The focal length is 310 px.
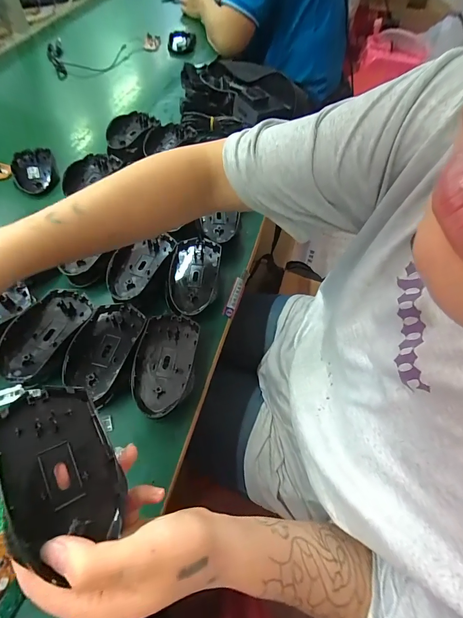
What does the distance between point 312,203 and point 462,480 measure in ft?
0.727

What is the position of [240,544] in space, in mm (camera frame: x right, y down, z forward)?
(6, 161, 211)

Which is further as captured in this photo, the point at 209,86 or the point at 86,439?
the point at 209,86

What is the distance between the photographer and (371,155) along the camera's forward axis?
226 mm

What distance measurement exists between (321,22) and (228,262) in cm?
83.8

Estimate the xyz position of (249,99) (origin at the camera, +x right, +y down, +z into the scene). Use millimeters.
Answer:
(36, -404, 597)

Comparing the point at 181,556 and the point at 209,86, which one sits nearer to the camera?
the point at 181,556

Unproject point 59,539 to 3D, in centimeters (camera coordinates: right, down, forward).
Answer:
(-9.9, 13.2, 17.7)

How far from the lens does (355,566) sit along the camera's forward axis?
272 mm

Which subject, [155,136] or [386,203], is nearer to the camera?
[386,203]

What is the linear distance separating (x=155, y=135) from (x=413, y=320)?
1.717ft

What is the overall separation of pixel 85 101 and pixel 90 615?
954mm

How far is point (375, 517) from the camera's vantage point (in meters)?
0.224

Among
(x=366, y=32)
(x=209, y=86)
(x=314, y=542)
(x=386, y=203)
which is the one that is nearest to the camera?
(x=386, y=203)

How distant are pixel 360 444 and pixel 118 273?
0.329 metres

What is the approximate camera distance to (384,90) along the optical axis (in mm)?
218

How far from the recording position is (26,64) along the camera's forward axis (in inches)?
27.24

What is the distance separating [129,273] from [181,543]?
29.7 cm

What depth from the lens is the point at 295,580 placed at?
0.774 ft

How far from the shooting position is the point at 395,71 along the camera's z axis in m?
1.682

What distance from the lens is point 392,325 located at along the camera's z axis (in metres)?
0.245

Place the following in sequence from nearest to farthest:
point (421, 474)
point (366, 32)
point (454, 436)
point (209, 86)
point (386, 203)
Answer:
point (454, 436)
point (421, 474)
point (386, 203)
point (209, 86)
point (366, 32)

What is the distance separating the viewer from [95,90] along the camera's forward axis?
75.1 centimetres
